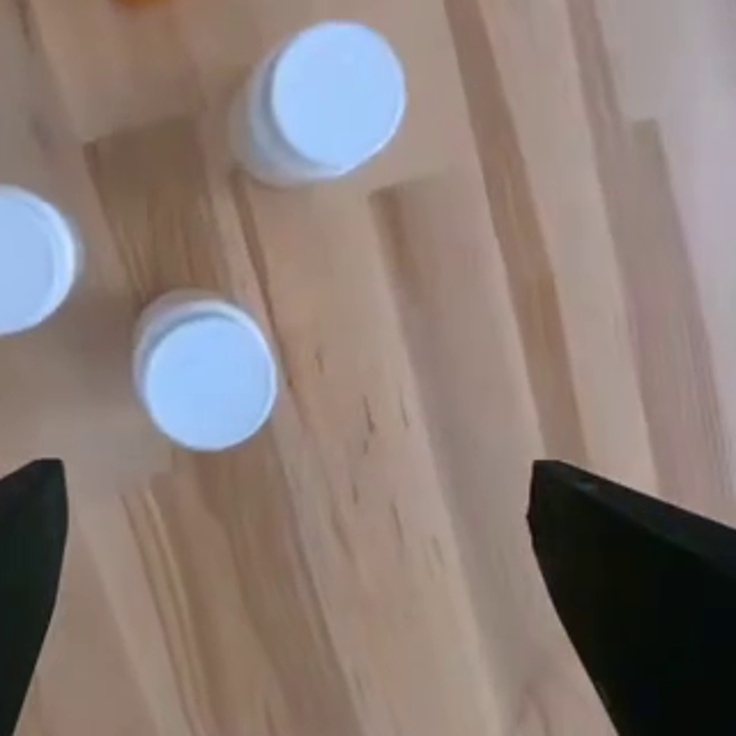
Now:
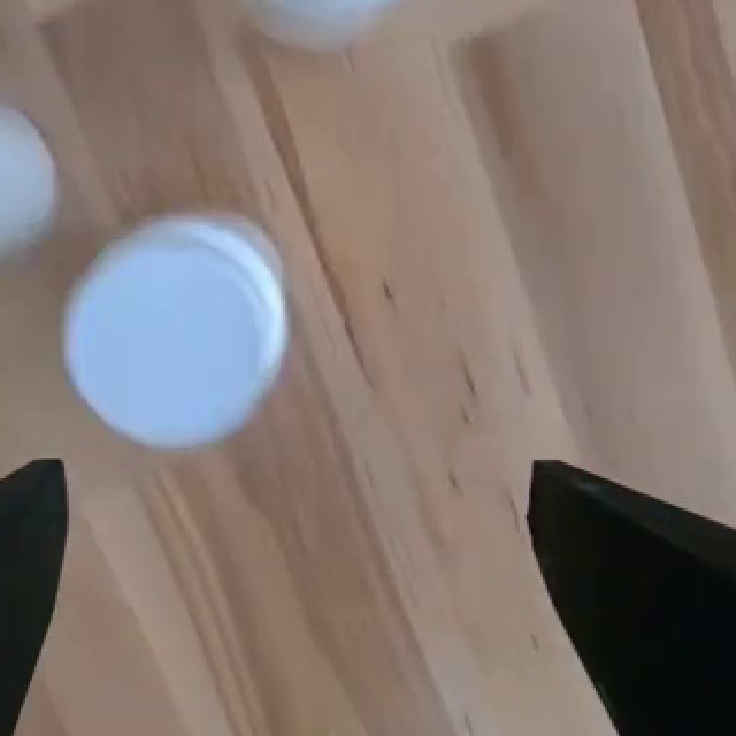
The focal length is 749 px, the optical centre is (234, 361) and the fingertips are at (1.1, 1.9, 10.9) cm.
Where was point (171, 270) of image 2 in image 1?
[216, 333]
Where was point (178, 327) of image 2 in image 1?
[222, 369]
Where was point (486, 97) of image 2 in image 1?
[390, 227]
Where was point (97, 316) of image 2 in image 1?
[170, 359]
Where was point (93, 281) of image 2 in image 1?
[146, 335]
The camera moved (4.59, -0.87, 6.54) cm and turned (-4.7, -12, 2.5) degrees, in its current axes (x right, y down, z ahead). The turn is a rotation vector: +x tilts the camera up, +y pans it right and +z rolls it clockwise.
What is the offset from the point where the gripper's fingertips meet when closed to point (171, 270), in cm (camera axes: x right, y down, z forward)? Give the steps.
In image 1: (216, 333)
Lens distortion: small
With the camera's turn undone = (216, 333) rotated by (4.7, 12, -2.5) degrees = (372, 267)
Parallax in x = 372 - 171 = 201 px
Pixels from centre = 372 - 234 = 138 px
Depth = (focal length * move right - pixels from centre * move ahead) / parallax = (749 * 4.59 - 138 * 6.54) / 201 = (3437.91 - 902.52) / 201 = 2535.39 / 201 = 12.6 cm
Right of the camera = (x - centre x) * depth / focal length = (171 - 234) * 12.6 / 749 = -1.1 cm
Down from the camera = (y - centre y) * depth / focal length = (270 - 361) * 12.6 / 749 = -1.5 cm
Offset = (right, down, depth) - fingertips = (-1.1, -1.5, 12.6) - (1.1, 1.9, 10.9) = (-2.2, -3.4, 1.7) cm
Would closing now pinch that exact spot? no
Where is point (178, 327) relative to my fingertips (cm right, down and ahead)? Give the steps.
In image 1: (222, 369)
Lens distortion: small
With the camera's turn undone = (222, 369) rotated by (4.7, 12, -2.5) degrees = (380, 304)
Parallax in x = 380 - 178 = 202 px
Pixels from centre = 380 - 234 = 146 px
Depth = (focal length * move right - pixels from centre * move ahead) / parallax = (749 * 4.59 - 146 * 6.54) / 202 = (3437.91 - 954.84) / 202 = 2483.07 / 202 = 12.3 cm
Right of the camera = (x - centre x) * depth / focal length = (178 - 234) * 12.3 / 749 = -0.9 cm
Down from the camera = (y - centre y) * depth / focal length = (327 - 361) * 12.3 / 749 = -0.6 cm
Offset = (right, down, depth) - fingertips = (-0.9, -0.6, 12.3) - (1.1, 1.9, 10.9) = (-2.0, -2.5, 1.4) cm
Would closing now pinch that exact spot? no
